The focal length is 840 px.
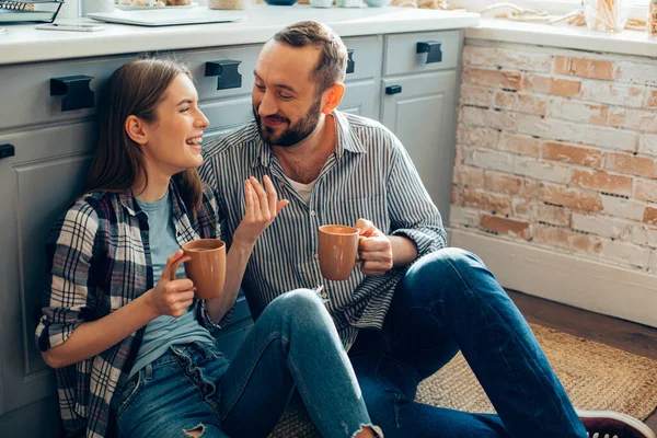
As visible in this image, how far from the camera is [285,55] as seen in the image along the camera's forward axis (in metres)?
1.68

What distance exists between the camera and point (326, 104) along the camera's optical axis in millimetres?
1777

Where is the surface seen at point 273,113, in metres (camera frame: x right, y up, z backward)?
(-0.11, 0.21, -1.68)

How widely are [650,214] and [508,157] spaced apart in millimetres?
480

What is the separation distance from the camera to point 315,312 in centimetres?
145

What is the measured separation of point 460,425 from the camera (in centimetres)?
163

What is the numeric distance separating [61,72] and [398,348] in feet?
2.80

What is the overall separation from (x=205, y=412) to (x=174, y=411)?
5 centimetres

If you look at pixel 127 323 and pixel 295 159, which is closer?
pixel 127 323

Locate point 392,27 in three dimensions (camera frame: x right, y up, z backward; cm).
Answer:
(18, 53, -233)

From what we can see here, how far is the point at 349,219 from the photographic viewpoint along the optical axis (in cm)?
184

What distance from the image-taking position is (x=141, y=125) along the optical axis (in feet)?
4.99

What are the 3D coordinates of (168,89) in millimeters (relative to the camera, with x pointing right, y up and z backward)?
(-291, 235, -1530)

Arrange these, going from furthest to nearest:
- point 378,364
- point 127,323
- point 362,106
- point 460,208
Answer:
point 460,208 > point 362,106 > point 378,364 > point 127,323

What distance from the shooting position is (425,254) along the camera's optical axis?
5.94ft

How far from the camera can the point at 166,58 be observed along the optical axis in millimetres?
1707

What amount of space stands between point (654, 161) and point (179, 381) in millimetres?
1572

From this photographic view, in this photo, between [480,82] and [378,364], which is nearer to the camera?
[378,364]

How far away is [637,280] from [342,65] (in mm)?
1256

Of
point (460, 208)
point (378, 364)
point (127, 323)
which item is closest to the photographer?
point (127, 323)

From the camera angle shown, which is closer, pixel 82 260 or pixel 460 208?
pixel 82 260

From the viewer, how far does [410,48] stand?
2465 mm

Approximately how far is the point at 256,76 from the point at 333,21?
55 centimetres
